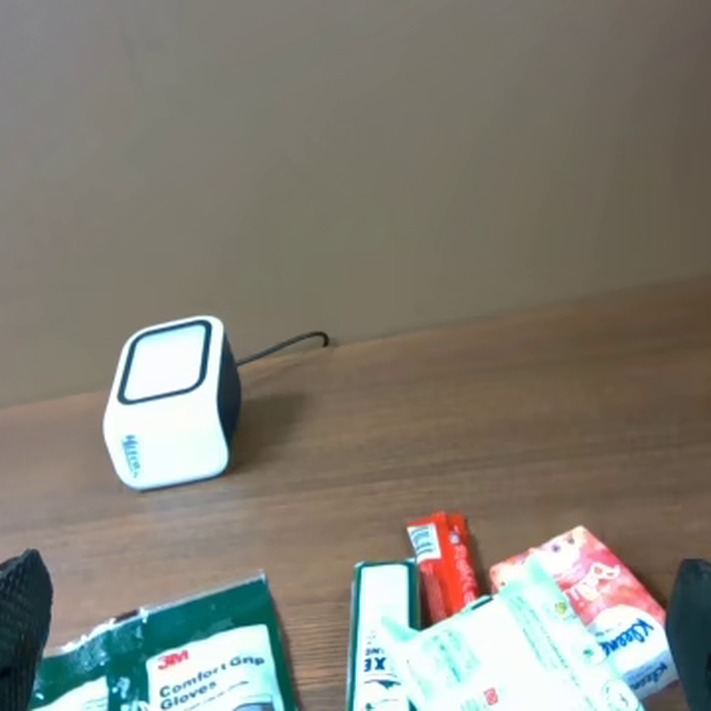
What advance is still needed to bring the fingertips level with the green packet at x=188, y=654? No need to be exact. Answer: About 0.15 m
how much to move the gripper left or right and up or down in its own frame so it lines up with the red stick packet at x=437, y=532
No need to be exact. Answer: Right 0.04 m, down 0.17 m
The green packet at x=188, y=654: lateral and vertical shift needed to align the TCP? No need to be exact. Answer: Left 0.08 m, down 0.19 m
